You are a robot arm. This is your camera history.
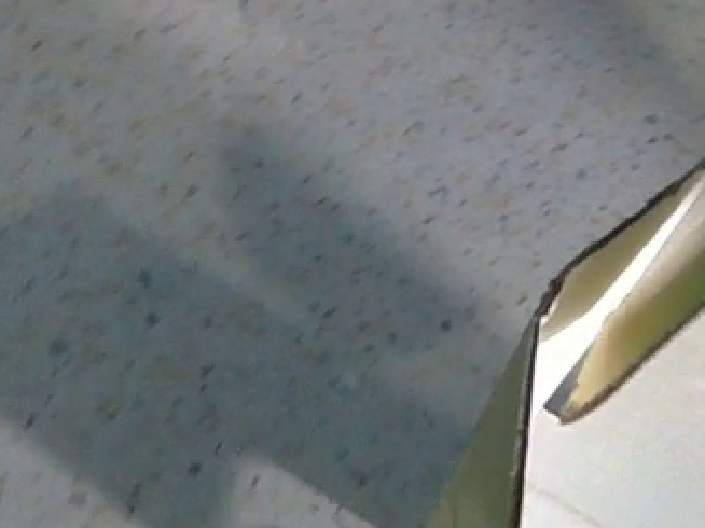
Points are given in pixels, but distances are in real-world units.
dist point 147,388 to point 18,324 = 4 centimetres
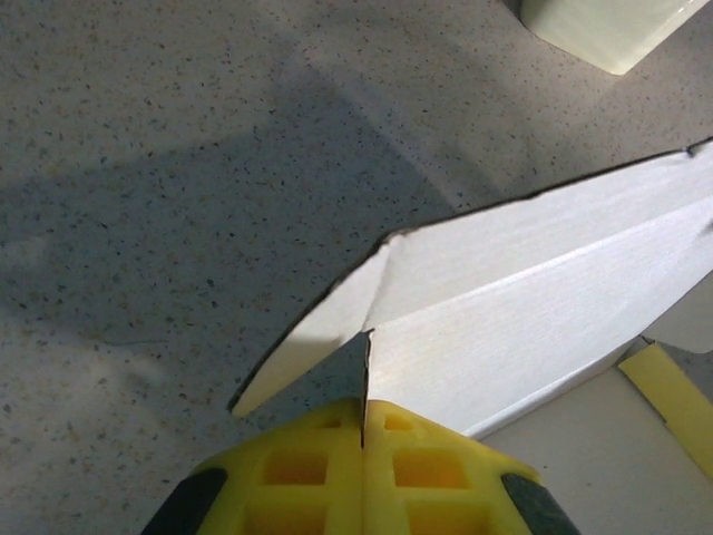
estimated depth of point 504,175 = 31 centimetres
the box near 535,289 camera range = 11 centimetres
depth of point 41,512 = 17 centimetres
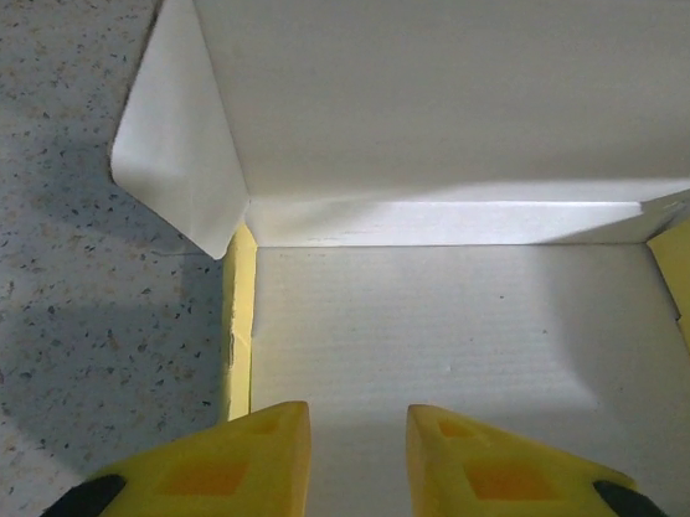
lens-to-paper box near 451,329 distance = 21 centimetres
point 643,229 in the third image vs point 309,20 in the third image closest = point 309,20 in the third image
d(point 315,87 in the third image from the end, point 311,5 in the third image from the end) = 3 centimetres
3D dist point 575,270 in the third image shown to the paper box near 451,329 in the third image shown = 7 centimetres
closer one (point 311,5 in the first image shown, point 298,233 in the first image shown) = point 298,233 in the first image shown
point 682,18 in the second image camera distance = 35 centimetres
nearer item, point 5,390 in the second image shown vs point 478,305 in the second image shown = point 478,305 in the second image shown
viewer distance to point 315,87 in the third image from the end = 27 centimetres
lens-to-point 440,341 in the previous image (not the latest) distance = 10 centimetres
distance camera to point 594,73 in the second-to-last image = 39 centimetres
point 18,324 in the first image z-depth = 22 centimetres
